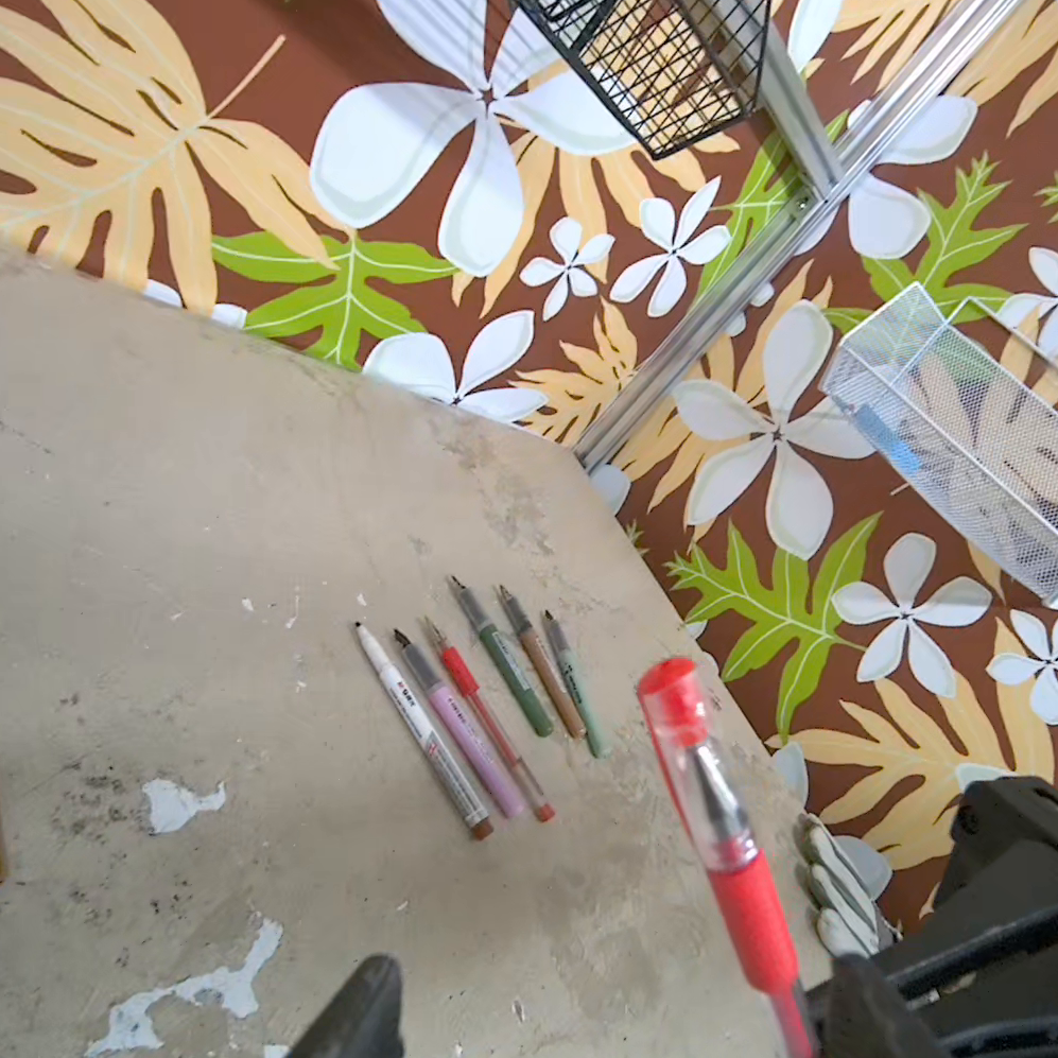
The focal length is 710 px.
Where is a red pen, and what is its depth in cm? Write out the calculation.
Location: (446, 652)
Opposite edges: (424, 617), (549, 819)
Size in pixels = sqrt((549 - 424)^2 + (819 - 617)^2) = 238 px
Physical size ≈ 14.1 cm
Distance = focal length * physical size / size in pixels = 710 * 14.1 / 238 = 42.1 cm
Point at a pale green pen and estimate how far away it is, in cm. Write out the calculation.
Location: (567, 652)
Opposite edges: (550, 612), (601, 757)
Size in pixels = sqrt((601 - 550)^2 + (757 - 612)^2) = 154 px
Physical size ≈ 11.4 cm
Distance = focal length * physical size / size in pixels = 710 * 11.4 / 154 = 52.6 cm
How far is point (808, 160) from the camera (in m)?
0.701
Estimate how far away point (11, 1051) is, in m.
0.200
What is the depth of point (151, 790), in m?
0.270
